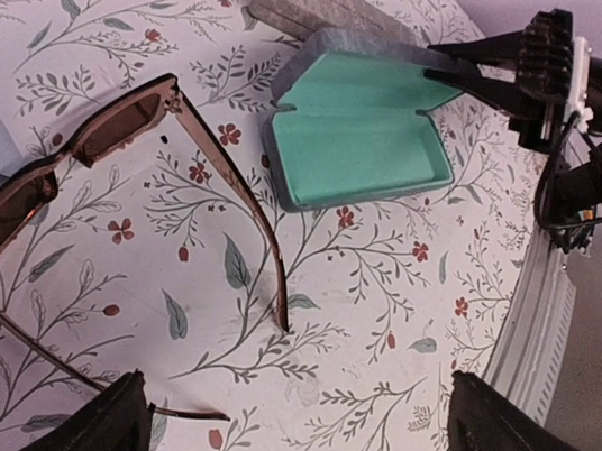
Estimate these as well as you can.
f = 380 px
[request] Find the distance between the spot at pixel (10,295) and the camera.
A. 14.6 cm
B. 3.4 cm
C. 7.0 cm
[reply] A.
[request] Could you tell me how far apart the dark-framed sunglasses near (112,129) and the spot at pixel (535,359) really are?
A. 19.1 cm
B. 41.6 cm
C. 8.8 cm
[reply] B.
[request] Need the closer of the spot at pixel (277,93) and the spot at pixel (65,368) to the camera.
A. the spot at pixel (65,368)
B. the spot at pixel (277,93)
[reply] A.
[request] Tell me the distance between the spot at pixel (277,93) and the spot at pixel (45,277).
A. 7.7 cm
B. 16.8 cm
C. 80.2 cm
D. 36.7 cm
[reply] B.
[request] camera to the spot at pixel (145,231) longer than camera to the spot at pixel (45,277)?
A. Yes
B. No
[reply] A.
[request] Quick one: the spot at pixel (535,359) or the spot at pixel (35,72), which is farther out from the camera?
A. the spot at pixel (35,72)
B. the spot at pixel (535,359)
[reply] B.
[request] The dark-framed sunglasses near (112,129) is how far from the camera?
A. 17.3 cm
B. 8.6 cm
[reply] A.
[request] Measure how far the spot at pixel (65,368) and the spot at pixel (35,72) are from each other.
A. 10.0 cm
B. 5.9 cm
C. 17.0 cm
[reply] C.
